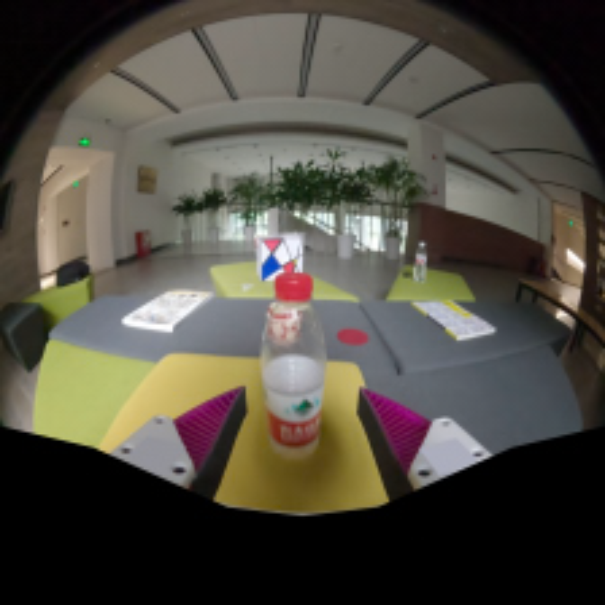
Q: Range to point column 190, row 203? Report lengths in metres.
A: 5.46 m.
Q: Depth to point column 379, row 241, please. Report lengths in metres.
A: 5.28 m.
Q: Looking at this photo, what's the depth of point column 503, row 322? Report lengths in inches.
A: 29 in.
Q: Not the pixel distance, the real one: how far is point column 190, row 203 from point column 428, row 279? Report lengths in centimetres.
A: 615 cm.
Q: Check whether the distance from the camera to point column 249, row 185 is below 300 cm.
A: No.
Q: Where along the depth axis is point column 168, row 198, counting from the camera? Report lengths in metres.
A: 5.21 m.
